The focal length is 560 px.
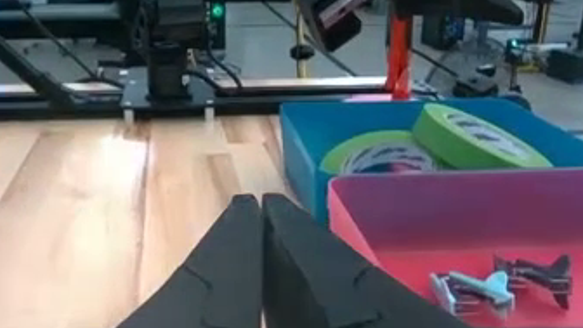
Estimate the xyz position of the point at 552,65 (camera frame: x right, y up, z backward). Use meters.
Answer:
(1.944, 0.757, -4.511)

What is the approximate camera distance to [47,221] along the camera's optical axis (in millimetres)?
475

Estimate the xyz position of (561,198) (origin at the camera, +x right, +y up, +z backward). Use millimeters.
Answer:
(210, -26, -481)

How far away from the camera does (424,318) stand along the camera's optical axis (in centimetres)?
6.5

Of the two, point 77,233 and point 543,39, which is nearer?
point 77,233

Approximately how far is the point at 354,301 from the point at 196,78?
76.0cm

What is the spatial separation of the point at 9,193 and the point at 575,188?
49.6cm

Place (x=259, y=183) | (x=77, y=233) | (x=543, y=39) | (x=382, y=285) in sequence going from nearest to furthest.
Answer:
(x=382, y=285), (x=77, y=233), (x=259, y=183), (x=543, y=39)

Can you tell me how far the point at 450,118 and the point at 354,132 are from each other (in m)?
0.101

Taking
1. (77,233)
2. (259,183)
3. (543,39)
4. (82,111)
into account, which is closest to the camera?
(77,233)

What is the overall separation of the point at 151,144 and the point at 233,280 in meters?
0.601

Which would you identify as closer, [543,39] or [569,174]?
[569,174]

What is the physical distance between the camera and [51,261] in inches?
16.57

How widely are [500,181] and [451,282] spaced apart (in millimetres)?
99

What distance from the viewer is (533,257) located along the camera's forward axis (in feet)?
1.550

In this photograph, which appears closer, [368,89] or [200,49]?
[200,49]

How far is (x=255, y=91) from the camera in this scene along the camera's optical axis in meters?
0.813

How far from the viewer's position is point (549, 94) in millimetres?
4087

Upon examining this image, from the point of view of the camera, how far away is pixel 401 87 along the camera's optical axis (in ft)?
2.356

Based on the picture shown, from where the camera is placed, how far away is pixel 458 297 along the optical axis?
1.313 feet

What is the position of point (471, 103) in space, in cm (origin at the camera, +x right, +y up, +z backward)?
(18.9, 6.6, -63.4)

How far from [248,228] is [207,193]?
462 millimetres

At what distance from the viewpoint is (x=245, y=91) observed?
810 millimetres
